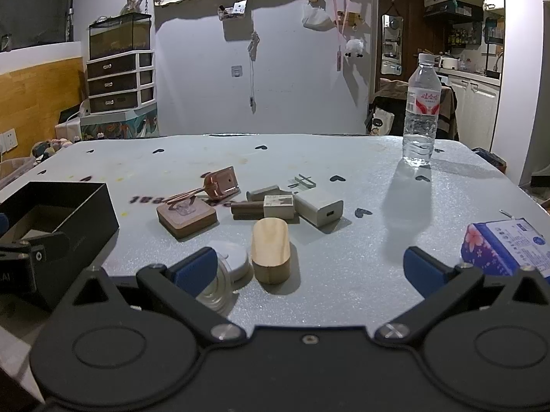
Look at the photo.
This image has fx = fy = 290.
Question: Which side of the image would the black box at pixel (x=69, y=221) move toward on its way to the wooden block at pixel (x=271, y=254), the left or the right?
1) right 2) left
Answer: 1

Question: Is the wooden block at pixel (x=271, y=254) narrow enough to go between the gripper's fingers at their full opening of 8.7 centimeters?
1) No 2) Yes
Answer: 2

